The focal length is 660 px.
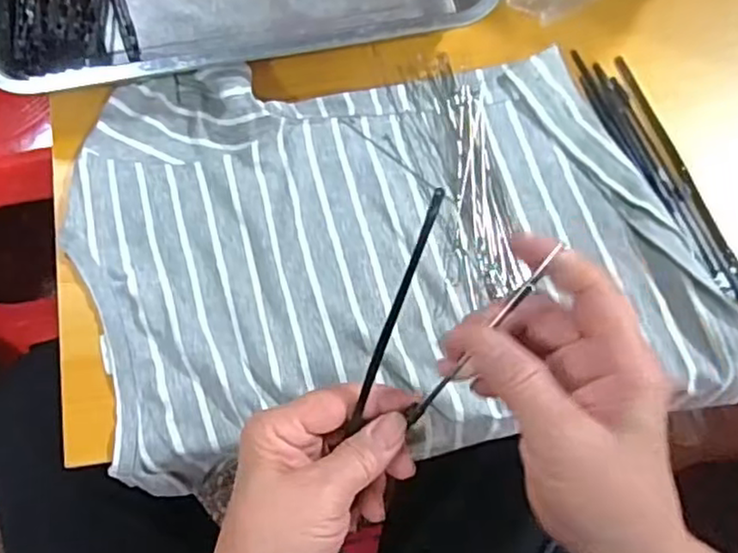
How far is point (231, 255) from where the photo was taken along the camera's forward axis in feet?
1.331

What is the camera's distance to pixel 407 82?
1.514 ft

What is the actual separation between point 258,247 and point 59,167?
5.84 inches

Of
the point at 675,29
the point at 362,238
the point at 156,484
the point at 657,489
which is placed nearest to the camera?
the point at 657,489

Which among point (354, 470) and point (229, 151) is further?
point (229, 151)

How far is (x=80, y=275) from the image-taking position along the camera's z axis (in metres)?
0.389

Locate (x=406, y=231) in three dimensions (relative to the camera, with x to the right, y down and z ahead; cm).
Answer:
(2.0, -2.9, 42.6)

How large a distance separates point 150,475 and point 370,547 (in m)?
0.233

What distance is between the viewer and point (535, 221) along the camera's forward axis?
441mm

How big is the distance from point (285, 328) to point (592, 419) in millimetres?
177

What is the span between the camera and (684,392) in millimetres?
429

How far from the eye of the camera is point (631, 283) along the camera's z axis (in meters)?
0.432

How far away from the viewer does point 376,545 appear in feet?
1.785

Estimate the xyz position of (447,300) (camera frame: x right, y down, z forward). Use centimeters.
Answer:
(4.4, 1.4, 41.5)

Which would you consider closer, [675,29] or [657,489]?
[657,489]

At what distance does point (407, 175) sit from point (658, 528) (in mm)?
241

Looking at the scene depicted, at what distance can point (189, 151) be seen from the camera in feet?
1.390

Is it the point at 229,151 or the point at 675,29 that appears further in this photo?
the point at 675,29

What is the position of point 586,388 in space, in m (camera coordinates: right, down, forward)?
(0.089, 0.047, 0.303)

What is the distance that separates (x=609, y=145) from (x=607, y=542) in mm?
262

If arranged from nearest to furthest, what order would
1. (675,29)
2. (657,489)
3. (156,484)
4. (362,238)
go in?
1. (657,489)
2. (156,484)
3. (362,238)
4. (675,29)

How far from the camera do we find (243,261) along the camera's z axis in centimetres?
40.7

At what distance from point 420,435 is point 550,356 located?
103 mm
